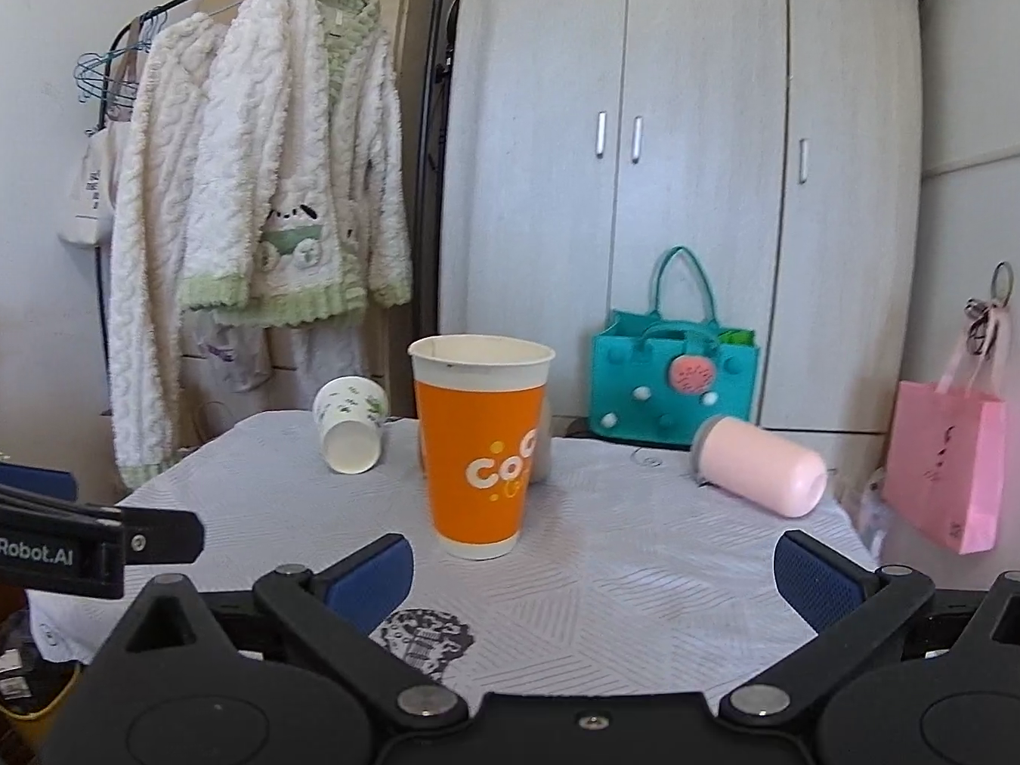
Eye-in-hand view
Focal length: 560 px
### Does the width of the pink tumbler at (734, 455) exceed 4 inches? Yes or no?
No.

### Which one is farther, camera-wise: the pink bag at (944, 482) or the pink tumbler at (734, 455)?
The pink bag.

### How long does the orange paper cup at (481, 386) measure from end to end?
5.6 inches.

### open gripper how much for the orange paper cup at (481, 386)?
2.8 inches.

